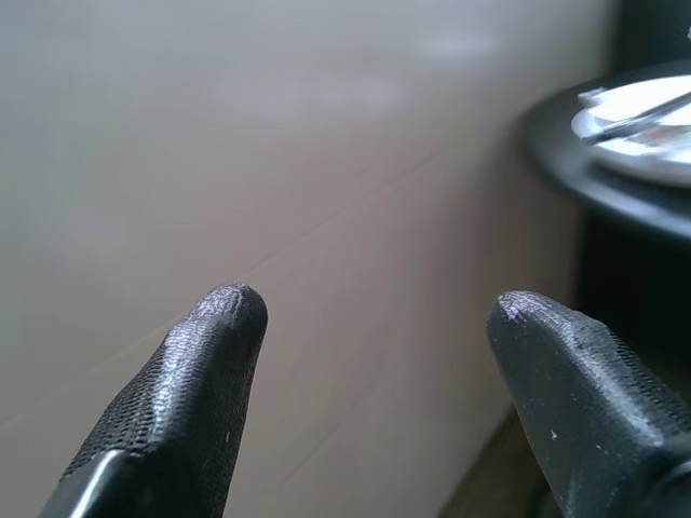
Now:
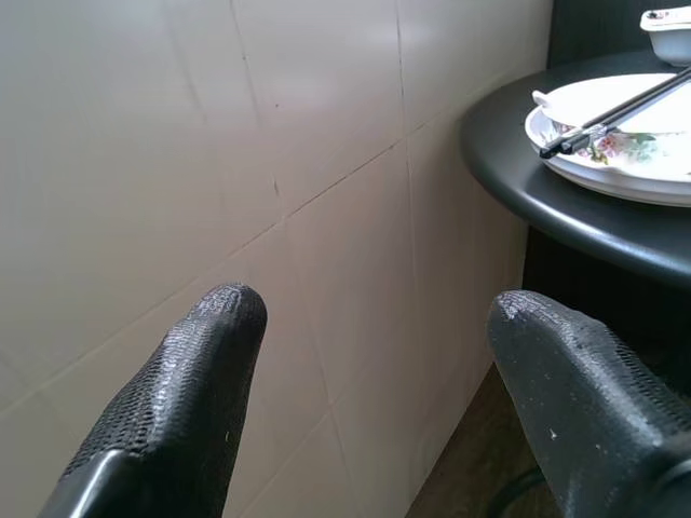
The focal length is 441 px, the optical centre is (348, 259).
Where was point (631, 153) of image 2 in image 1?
[672, 143]
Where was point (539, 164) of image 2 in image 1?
[590, 158]
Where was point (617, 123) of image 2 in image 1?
[661, 116]
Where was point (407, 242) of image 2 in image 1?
[465, 230]
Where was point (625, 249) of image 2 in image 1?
[661, 224]
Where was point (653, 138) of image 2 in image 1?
out of view
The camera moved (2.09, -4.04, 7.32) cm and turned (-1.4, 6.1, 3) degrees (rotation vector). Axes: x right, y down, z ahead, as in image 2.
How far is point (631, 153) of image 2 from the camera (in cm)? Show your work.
Match in image 1: (672, 143)
Lens distortion: small
With the camera's turn undone = (672, 143) rotated by (1.4, -6.1, -3) degrees = (600, 125)
Parallax in x = 600 − 631 = -31 px
Pixels from centre = 600 − 348 = 252 px
Depth = (focal length × move right − pixels from centre × move ahead) / parallax = (441 × 2.09 − 252 × 7.32) / (-31) = (921.69 − 1844.64) / (-31) = -922.95 / (-31) = 29.8 cm
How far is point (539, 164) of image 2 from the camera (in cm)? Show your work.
Match in image 1: (590, 158)
Lens distortion: small
With the camera's turn undone = (590, 158) rotated by (1.4, -6.1, -3) degrees = (528, 141)
Parallax in y = 141 − 164 = -23 px
Pixels from centre = 141 − 259 = -118 px
Depth = (focal length × move down − pixels from centre × move ahead) / parallax = (441 × (-4.04) − (-118) × 7.32) / (-23) = (-1781.64 − (-863.76)) / (-23) = -917.88 / (-23) = 39.9 cm
